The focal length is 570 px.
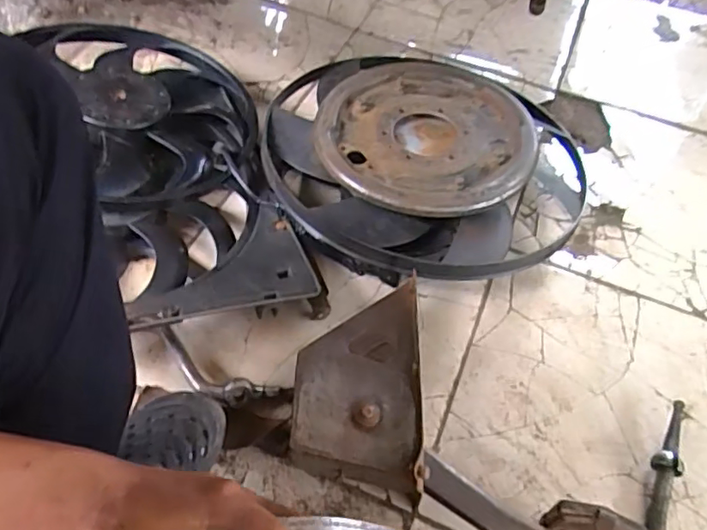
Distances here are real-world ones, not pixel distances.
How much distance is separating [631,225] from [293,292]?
496 millimetres

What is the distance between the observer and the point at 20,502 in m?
0.30

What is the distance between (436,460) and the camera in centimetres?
57.3

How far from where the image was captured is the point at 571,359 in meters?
0.71

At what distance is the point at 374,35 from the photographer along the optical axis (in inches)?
39.83

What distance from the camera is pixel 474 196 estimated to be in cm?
68.0

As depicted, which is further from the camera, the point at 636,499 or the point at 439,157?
the point at 439,157

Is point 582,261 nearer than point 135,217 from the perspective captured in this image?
No

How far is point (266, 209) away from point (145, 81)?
0.823ft

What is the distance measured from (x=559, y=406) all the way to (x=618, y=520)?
0.583ft

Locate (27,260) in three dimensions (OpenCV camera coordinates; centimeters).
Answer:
(-21.4, -0.3, 37.2)

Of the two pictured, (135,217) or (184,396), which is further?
(135,217)

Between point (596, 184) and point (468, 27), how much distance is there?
1.278ft

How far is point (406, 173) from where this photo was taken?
716 millimetres

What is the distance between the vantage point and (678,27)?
101.5 cm

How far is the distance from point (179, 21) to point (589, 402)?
89.6 cm

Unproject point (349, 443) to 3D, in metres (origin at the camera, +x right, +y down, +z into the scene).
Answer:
(-0.004, 0.180, 0.576)

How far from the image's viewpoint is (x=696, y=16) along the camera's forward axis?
1.02 metres

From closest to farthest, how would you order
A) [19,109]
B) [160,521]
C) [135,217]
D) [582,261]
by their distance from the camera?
[160,521] < [19,109] < [135,217] < [582,261]

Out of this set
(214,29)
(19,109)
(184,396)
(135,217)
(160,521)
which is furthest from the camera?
(214,29)

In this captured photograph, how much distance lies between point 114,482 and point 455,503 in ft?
1.16

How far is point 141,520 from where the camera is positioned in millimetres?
308

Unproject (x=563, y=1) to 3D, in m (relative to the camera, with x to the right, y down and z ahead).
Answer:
(0.390, -0.491, 1.073)
